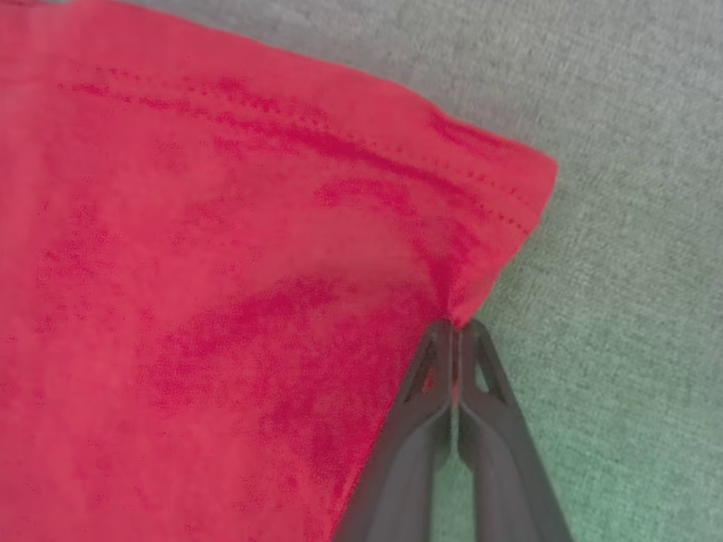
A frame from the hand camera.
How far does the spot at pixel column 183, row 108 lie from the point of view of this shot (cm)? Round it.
11 cm or so.

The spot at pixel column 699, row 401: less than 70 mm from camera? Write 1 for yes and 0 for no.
0

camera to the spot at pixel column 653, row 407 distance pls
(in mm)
105 mm, roughly.

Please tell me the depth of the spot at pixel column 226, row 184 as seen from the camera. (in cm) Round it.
11 cm from the camera.

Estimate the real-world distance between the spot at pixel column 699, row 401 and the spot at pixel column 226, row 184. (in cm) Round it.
They're about 13 cm apart.

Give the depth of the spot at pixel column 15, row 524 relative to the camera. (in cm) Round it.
Approximately 11 cm.

